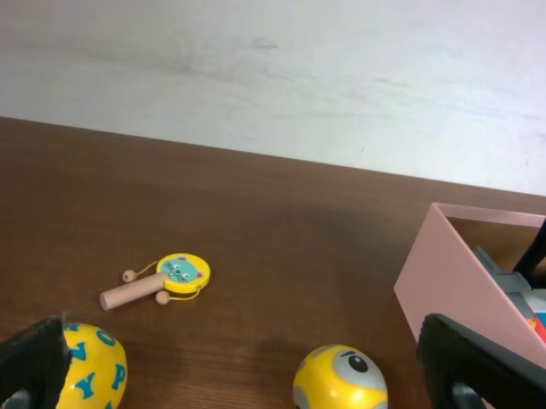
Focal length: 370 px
- Sweeping right in the camera image, does the gripper travel away from or toward the wooden handle?
- away from
- Which way would a fan aimed from the wooden handle at the yellow one-eyed egg near (x=338, y=380) push the air, right or left as seen by the camera?
- right
- If you convert top-origin pixel y to y-up coordinates using y' = height - y, which has the larger y', the wooden handle or the yellow one-eyed egg near (x=338, y=380)?
- the wooden handle
